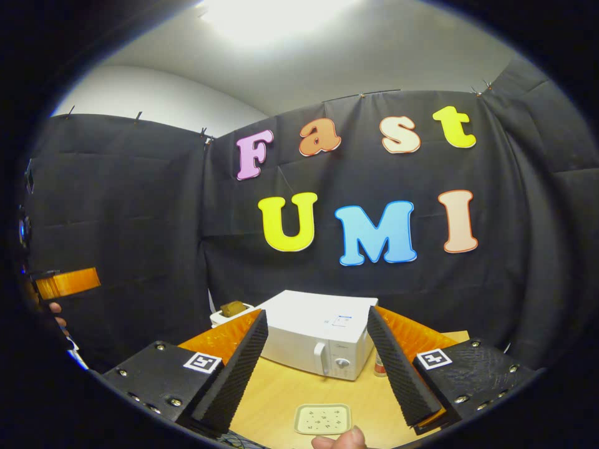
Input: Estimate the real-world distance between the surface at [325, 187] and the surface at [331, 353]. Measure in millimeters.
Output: Roughly 734 millimeters
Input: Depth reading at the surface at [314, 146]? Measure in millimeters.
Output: Roughly 914 millimeters
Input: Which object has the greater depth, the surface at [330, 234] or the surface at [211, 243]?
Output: The surface at [211, 243]
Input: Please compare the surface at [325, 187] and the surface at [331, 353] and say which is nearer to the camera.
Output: The surface at [331, 353]
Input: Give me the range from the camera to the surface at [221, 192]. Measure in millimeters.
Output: Roughly 1189 millimeters
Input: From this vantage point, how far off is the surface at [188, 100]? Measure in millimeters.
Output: Roughly 1708 millimeters
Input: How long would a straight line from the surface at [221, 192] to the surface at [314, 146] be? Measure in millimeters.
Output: Roughly 659 millimeters
